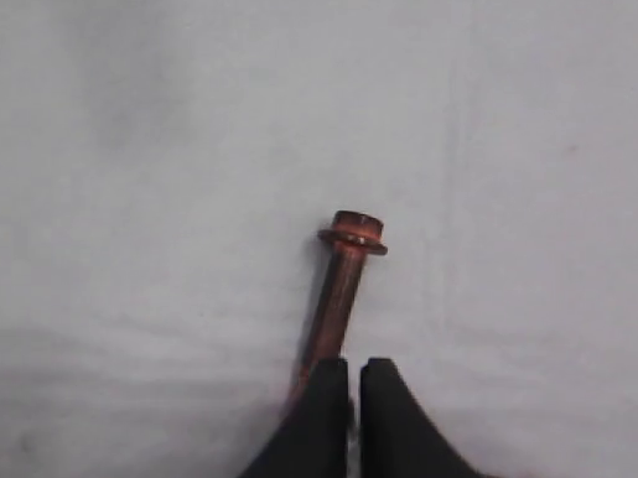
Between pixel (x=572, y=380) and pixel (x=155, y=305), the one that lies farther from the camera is pixel (x=572, y=380).
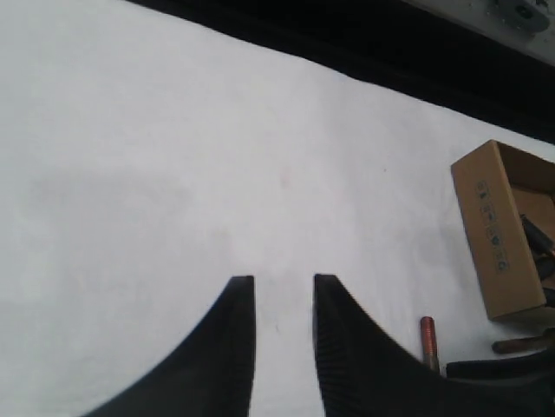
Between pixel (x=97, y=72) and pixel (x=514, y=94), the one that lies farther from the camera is pixel (x=514, y=94).
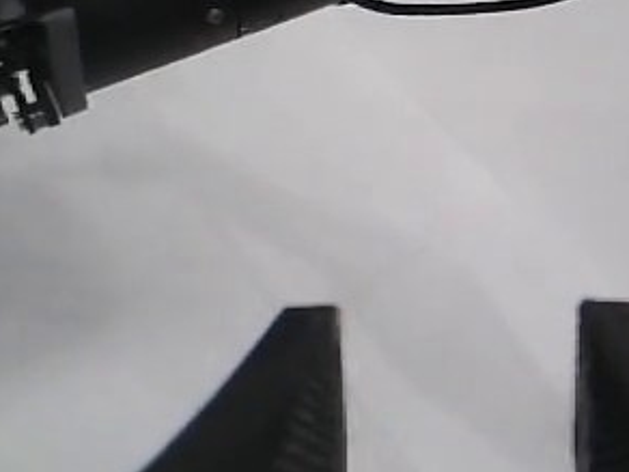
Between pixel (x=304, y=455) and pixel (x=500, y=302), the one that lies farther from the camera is pixel (x=500, y=302).
